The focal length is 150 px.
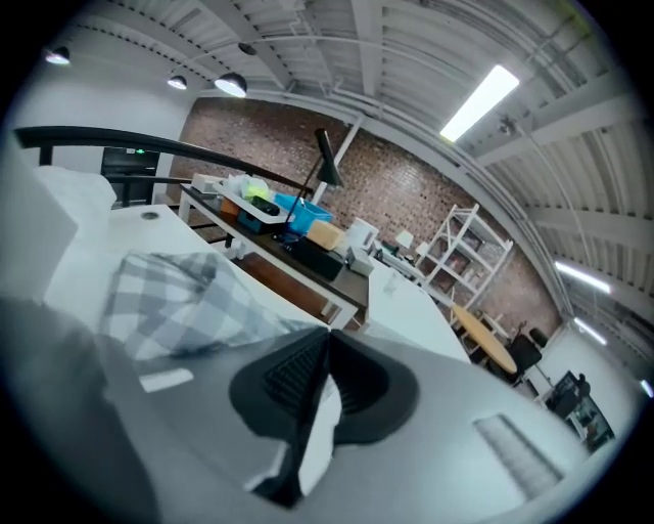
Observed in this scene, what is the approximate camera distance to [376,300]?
1.999 feet

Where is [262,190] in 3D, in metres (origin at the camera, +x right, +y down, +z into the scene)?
(-0.318, -0.306, 0.669)

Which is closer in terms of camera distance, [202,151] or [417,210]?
[202,151]

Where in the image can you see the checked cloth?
[168,292]

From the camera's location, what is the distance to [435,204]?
223.9cm

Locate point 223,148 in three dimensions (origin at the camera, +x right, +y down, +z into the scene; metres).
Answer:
(-2.644, -2.658, 2.958)

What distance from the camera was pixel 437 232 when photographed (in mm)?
2261

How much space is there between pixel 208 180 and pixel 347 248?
35.85 inches

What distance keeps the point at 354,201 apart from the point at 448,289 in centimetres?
241.7

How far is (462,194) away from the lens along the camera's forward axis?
2072mm

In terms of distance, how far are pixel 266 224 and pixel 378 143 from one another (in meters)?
2.629

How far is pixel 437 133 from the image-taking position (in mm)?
1564

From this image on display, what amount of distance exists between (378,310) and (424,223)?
7.971 ft

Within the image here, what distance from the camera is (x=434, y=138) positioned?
1.696 meters

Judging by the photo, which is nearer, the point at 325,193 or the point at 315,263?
the point at 315,263

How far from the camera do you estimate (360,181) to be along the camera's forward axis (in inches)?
97.19

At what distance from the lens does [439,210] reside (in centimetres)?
224.1

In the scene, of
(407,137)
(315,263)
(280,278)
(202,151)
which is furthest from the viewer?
(407,137)
